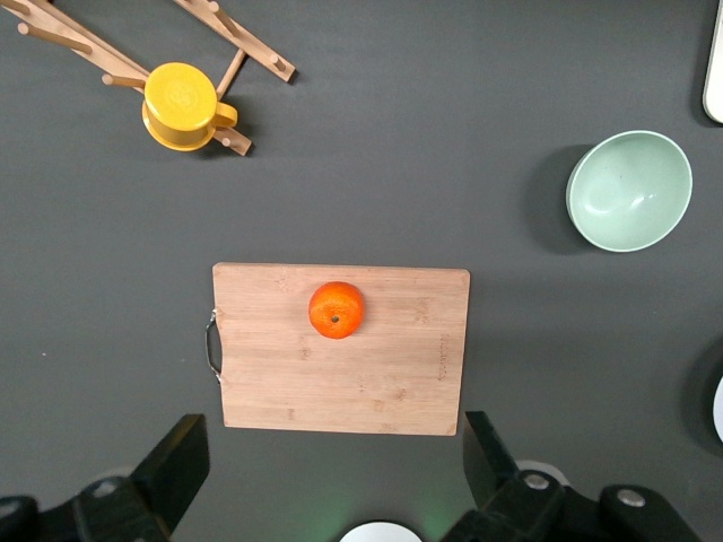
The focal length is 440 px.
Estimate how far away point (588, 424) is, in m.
0.618
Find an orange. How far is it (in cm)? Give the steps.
Location: (337, 302)
Edges: (336, 281), (336, 338)
Size in the image = 338 - 281 = 57 px
Physical size ≈ 7.1 cm
Depth = focal length · physical size / size in the image = 440 · 7.1 / 57 = 54.8 cm
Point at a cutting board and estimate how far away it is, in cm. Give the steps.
Location: (388, 378)
Edges: (222, 345), (462, 352)
Size in the image = √((462 - 222)² + (352 - 345)²) = 240 px
Physical size ≈ 32.3 cm
Depth = focal length · physical size / size in the image = 440 · 32.3 / 240 = 59.2 cm
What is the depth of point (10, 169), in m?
0.551
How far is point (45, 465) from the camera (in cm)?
66.0
